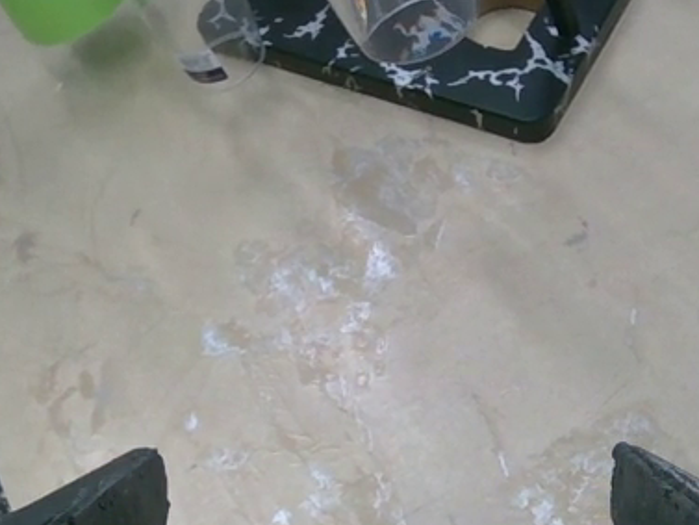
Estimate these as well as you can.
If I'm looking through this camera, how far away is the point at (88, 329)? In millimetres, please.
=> 485 mm
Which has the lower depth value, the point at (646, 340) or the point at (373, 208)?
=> The point at (646, 340)
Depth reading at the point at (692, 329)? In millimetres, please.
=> 385 mm
